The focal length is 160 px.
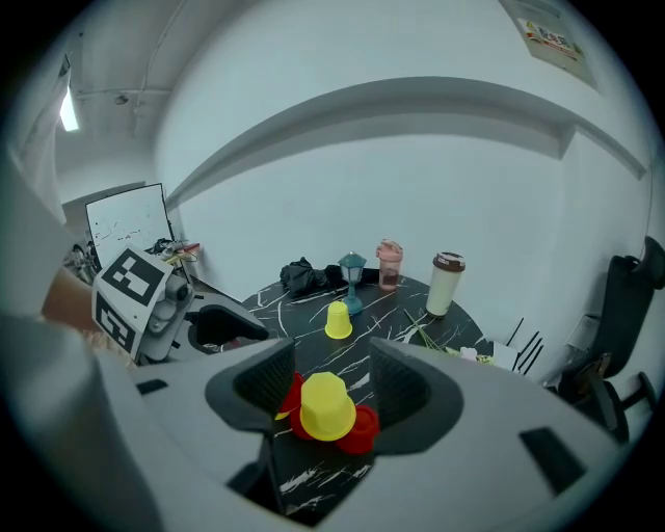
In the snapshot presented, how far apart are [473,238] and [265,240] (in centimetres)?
118.9

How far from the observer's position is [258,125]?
23.15 inches

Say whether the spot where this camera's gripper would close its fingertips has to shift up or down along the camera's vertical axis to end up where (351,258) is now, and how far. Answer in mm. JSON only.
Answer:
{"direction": "up", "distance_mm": 69}

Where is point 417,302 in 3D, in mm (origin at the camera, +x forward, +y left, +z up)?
(497, -298, -135)

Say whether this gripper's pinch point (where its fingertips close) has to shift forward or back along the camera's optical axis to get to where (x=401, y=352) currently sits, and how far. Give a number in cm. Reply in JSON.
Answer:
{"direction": "back", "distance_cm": 3.6}

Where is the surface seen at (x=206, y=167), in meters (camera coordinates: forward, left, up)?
(1.003, 1.073, 0.826)

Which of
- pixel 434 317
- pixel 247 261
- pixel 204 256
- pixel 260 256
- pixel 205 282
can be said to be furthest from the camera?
pixel 205 282

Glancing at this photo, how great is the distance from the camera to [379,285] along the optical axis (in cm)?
60.7

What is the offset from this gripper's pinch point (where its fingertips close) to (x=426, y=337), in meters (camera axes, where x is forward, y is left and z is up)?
(0.249, -0.258, -0.141)

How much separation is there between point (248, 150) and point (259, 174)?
0.207m

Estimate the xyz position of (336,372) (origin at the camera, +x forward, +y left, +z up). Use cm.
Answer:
(29.7, -1.0, -23.3)

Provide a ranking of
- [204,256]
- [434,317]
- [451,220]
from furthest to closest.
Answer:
1. [204,256]
2. [451,220]
3. [434,317]

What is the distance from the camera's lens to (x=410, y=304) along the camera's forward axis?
0.490 metres

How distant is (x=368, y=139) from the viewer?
558 mm

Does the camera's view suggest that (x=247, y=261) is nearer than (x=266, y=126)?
No

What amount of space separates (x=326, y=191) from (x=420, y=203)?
433 millimetres

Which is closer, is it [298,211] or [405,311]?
[405,311]

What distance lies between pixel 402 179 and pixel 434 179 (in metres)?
0.130

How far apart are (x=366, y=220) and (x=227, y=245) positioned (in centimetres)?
133.9

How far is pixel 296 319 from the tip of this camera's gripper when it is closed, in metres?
0.387

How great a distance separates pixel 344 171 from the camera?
657 mm

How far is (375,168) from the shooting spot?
0.595 meters

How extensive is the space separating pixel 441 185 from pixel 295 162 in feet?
2.316

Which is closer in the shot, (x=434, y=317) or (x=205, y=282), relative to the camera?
(x=434, y=317)

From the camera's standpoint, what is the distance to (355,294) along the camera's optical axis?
1.880 ft

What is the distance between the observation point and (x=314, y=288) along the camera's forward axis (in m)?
0.624

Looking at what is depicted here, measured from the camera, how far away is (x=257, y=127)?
604mm
